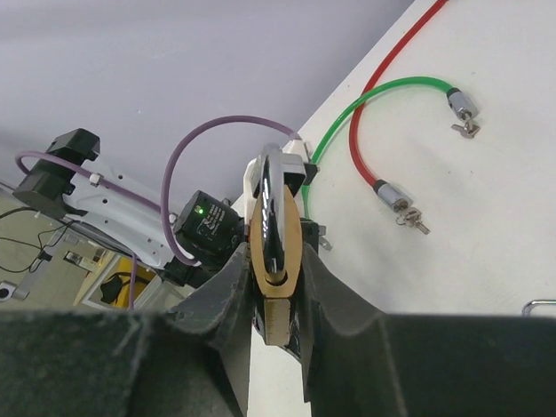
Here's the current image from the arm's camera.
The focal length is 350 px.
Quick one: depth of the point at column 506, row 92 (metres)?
0.407

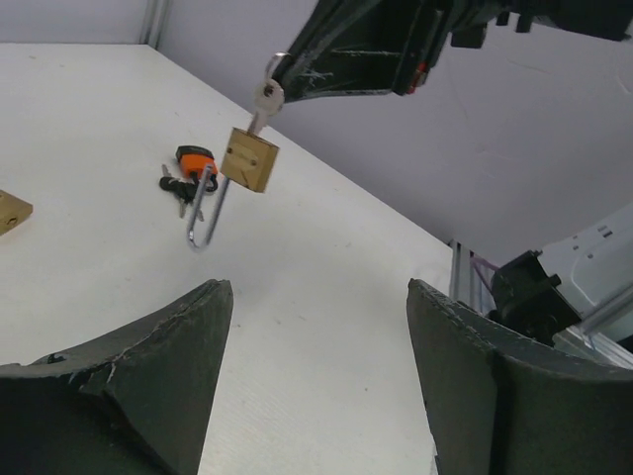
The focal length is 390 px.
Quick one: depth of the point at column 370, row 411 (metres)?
0.353

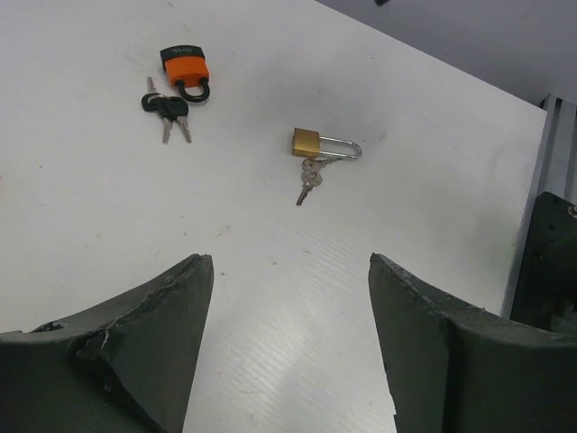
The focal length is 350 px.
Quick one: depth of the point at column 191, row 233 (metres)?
0.294

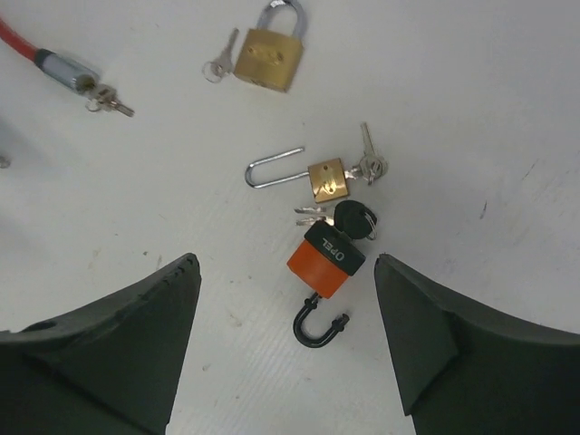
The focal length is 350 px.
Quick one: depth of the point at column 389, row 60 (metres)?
0.270

